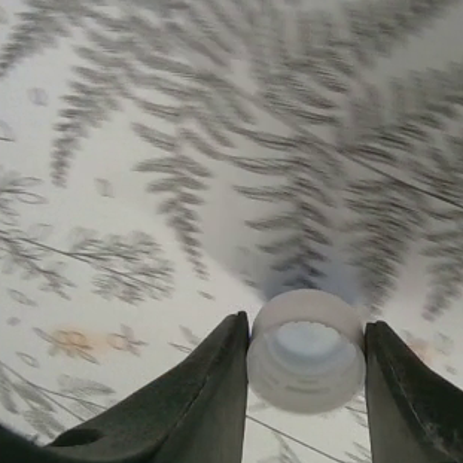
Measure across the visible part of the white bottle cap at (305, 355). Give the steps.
Physical size ≈ 3.1 cm
Edges: (305, 289), (305, 413)
Size in the image = 413 - 289 = 124 px
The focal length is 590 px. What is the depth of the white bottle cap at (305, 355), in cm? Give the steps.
Depth = focal length · physical size / size in the image = 590 · 3.1 / 124 = 14.8 cm
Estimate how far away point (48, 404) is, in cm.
18.7
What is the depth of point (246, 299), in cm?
16.3
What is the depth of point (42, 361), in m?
0.178
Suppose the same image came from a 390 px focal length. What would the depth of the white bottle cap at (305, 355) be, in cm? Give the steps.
Depth = focal length · physical size / size in the image = 390 · 3.1 / 124 = 9.8 cm
